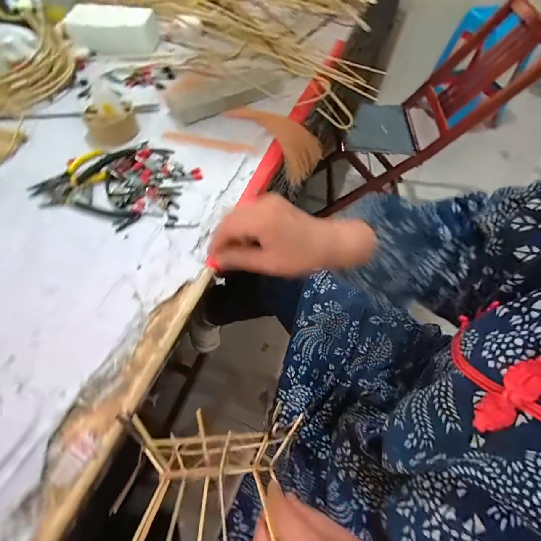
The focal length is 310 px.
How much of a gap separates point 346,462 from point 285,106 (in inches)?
23.26

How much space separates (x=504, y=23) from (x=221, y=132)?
1.109 m

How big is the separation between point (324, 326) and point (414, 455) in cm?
25.7

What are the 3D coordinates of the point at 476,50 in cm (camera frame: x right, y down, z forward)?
(72.0, -76.8, 106.9)

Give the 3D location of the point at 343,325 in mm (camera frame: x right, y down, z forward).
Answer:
(117, 89, 490)

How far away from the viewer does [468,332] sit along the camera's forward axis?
0.258 metres

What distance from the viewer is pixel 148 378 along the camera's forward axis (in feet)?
1.084

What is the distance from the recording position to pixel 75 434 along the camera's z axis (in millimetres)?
294

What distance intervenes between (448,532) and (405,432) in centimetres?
7.9

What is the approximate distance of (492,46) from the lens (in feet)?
3.415

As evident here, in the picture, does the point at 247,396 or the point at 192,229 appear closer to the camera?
the point at 192,229

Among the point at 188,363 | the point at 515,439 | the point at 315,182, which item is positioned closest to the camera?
the point at 515,439

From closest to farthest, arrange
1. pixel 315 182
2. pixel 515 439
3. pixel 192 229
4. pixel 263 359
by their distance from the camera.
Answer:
pixel 515 439, pixel 192 229, pixel 263 359, pixel 315 182

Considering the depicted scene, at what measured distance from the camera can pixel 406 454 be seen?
0.272 m

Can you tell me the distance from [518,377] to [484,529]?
3.87 inches

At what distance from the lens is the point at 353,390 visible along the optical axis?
45.2cm

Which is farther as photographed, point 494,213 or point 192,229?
point 192,229

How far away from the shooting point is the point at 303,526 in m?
0.235

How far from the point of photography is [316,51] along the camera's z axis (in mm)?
700

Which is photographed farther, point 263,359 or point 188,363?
point 263,359

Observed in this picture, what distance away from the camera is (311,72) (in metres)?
0.642

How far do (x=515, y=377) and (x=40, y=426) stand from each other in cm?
40.2

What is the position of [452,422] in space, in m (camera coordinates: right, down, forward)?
(0.143, 0.119, 0.241)
